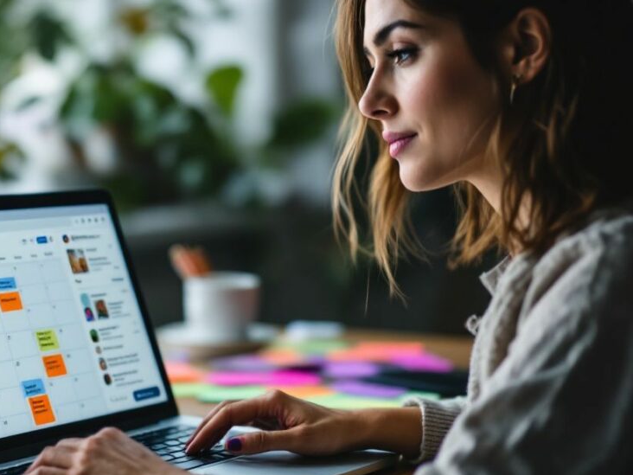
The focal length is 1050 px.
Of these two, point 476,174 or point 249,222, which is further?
point 249,222

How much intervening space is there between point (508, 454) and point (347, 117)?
0.68m

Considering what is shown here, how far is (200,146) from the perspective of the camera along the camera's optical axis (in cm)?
287

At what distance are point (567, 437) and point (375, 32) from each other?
44cm

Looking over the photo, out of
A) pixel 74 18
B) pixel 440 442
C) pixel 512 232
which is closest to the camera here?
pixel 512 232

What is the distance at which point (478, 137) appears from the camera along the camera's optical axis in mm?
971

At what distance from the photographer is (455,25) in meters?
0.95

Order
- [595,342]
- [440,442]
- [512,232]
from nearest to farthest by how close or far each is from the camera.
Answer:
[595,342], [512,232], [440,442]

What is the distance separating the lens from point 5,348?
1049 mm

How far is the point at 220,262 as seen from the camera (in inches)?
124

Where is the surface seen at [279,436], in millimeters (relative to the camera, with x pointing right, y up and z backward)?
(-37, -198, -1050)

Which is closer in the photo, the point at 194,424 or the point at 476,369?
the point at 476,369

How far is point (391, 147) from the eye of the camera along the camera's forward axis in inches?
41.4

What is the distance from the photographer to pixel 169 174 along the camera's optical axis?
3.06 meters

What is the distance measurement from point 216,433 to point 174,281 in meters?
1.93

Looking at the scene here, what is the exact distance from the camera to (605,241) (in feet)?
2.63

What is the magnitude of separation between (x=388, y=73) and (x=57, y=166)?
6.29 ft

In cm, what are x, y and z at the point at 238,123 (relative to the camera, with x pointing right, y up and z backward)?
(-24, 35, -320)

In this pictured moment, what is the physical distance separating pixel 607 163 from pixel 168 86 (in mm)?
2136

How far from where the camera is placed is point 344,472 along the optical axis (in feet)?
3.32

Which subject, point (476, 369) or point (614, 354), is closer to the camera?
point (614, 354)

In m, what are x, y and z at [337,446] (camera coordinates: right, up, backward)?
(0.02, -0.21, -1.08)

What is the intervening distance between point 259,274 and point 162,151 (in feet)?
1.66
